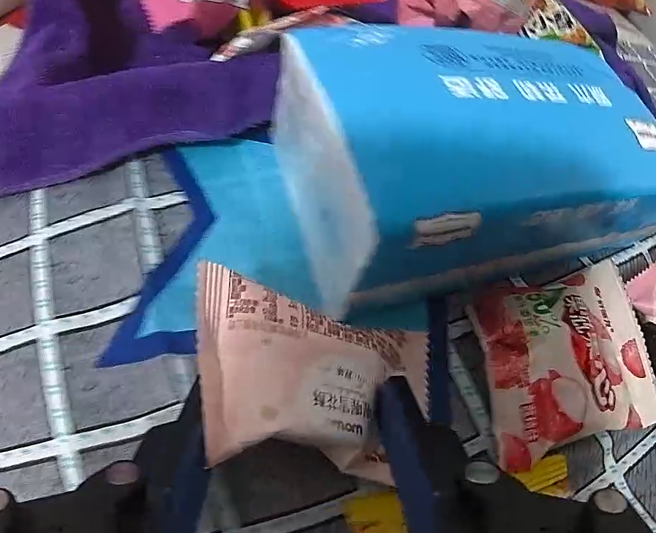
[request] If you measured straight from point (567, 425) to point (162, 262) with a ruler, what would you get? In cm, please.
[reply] They're about 14.4 centimeters apart.
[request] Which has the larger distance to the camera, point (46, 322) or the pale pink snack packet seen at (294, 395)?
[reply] Looks like point (46, 322).
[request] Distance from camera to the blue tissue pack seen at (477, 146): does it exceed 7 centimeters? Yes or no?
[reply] Yes.
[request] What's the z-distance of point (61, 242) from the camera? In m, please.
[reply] Around 0.143 meters.
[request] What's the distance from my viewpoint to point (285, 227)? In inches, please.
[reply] Approximately 6.3 inches.
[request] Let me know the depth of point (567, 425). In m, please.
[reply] The depth is 0.122 meters.
